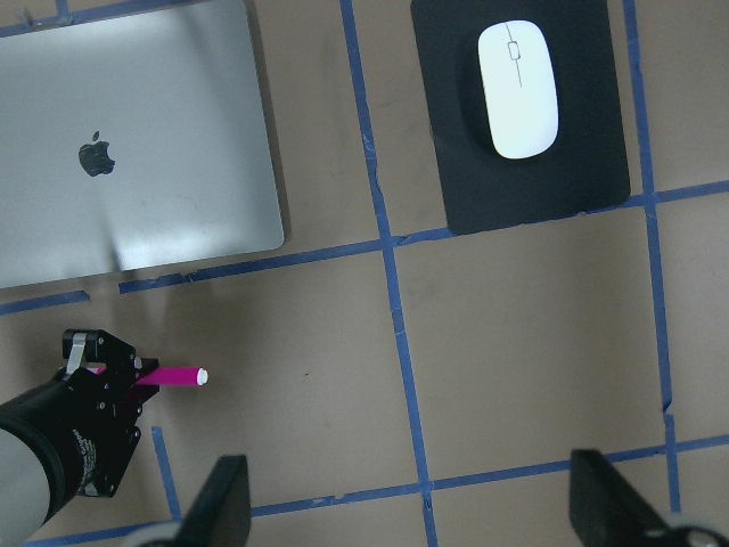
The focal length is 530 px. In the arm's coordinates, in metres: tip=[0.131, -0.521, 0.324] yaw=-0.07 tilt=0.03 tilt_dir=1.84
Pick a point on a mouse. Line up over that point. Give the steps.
Mouse: at (517, 74)
Going straight down, the gripper lands at: (386, 311)
Error right in the picture ≈ 0.110 m
Error up in the picture ≈ 0.197 m
Picture right, in the arm's axes = (cos(yaw), sin(yaw)) = (cos(-0.07), sin(-0.07)) = (0.998, -0.070)
Picture up, in the arm's axes = (-sin(yaw), cos(yaw)) = (0.070, 0.998)
Move = error right * picture right + error up * picture up = 0.110 * (0.998, -0.070) + 0.197 * (0.070, 0.998) = (0.124, 0.189) m
Goal = tip + move = (0.131, -0.521) + (0.124, 0.189) = (0.255, -0.332) m
Distance to move = sqrt(0.124^2 + 0.189^2) = 0.226 m
Lined up already (within 0.02 m)? 0.226 >= 0.02, so no
